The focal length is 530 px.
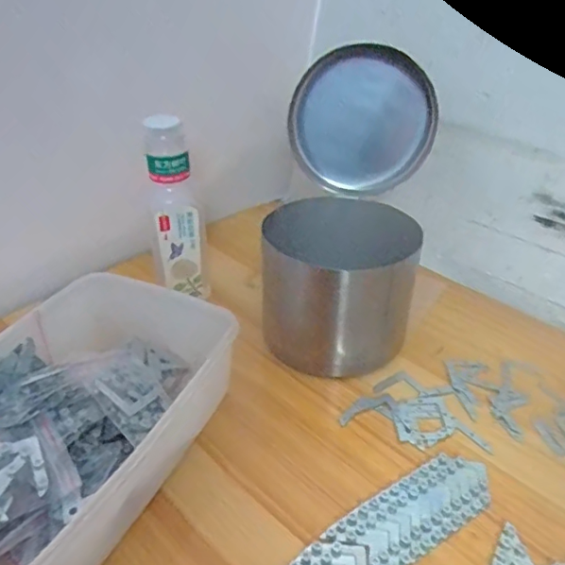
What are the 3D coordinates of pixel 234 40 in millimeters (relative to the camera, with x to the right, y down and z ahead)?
(-51, -259, 571)

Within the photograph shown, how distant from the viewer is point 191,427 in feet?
1.40

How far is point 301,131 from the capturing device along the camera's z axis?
0.55 metres

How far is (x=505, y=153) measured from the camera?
55.7cm

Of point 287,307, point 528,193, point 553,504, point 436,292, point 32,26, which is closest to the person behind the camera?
point 32,26

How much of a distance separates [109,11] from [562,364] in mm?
519

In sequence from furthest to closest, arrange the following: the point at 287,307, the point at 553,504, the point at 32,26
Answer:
the point at 287,307, the point at 553,504, the point at 32,26

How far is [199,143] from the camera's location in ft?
2.05

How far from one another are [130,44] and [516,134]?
38.0cm

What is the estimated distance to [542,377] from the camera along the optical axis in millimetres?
523

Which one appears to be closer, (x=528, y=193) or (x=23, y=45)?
(x=23, y=45)

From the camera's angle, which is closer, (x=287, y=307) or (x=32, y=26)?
(x=32, y=26)

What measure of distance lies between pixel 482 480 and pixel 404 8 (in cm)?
46.9

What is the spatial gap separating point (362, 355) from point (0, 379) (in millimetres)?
308

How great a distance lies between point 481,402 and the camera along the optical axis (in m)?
0.49

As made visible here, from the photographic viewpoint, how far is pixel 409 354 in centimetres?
53.7

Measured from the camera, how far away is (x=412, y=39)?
56.4 cm

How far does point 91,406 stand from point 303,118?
1.107ft

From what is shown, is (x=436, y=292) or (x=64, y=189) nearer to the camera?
(x=64, y=189)

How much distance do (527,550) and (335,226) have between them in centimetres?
30.4

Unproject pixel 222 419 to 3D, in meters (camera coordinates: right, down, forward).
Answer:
(-0.063, 0.144, 0.561)

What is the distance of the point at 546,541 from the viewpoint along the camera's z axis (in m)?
0.38

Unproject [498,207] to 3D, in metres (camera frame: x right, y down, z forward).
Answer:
(0.237, -0.083, 0.587)
